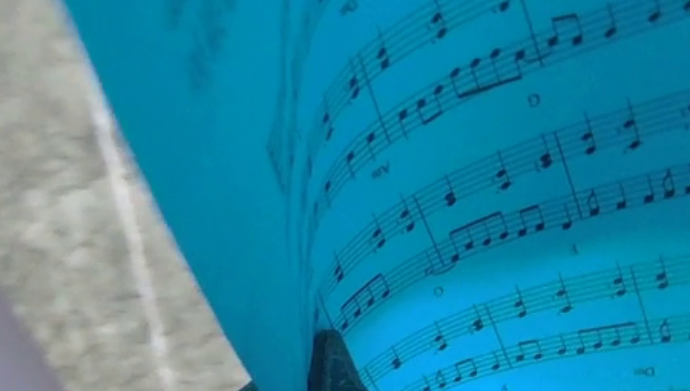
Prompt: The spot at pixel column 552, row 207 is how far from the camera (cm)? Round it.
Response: 15 cm

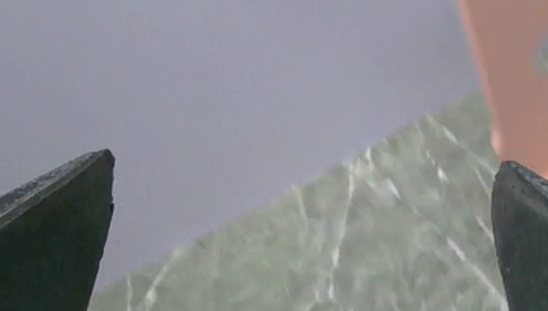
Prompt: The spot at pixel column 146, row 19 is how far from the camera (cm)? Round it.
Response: 62 cm

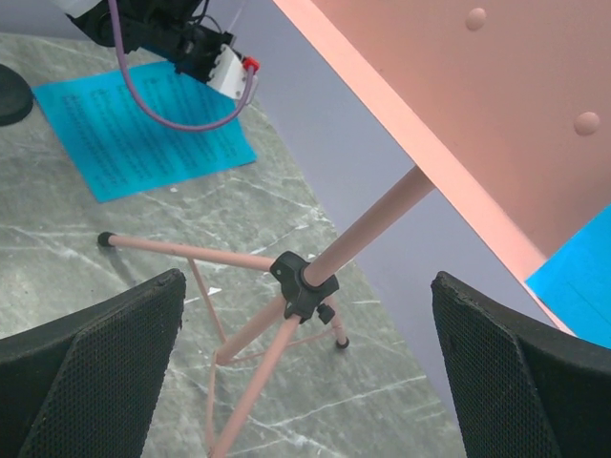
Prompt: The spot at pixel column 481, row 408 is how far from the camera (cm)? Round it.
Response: 10 cm

